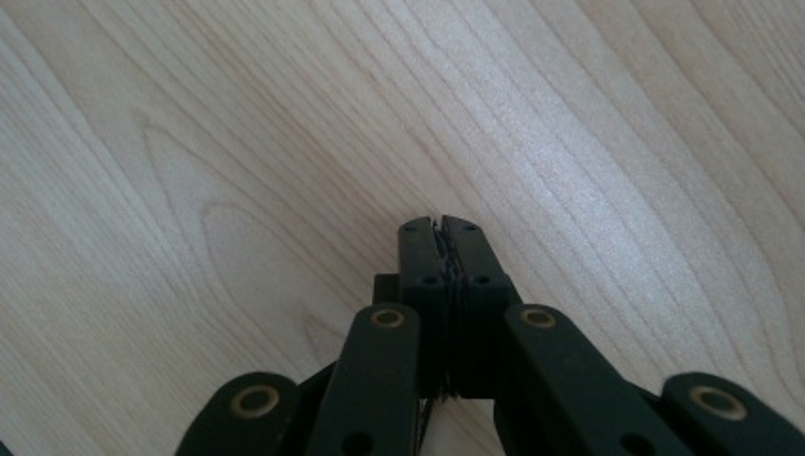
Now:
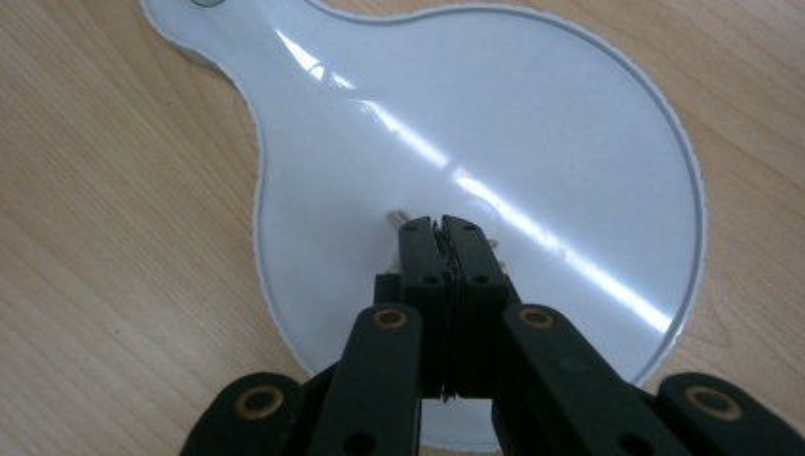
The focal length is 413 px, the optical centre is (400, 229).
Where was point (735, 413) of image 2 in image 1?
on the gripper
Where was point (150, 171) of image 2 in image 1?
out of view
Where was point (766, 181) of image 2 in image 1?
out of view
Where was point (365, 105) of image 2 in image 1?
out of view
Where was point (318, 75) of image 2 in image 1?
out of view
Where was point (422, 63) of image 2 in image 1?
out of view
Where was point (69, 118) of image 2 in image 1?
out of view
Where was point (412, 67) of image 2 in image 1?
out of view
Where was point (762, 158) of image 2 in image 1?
out of view
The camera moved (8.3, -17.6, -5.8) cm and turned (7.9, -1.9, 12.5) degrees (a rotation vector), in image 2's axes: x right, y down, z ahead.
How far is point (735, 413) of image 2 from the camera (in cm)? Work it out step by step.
In image 1: it moves with the camera, so can't triangulate
Estimated depth ~ 5.2 cm
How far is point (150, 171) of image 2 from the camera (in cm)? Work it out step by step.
In image 1: out of view, so can't triangulate
Estimated depth ~ 17.9 cm
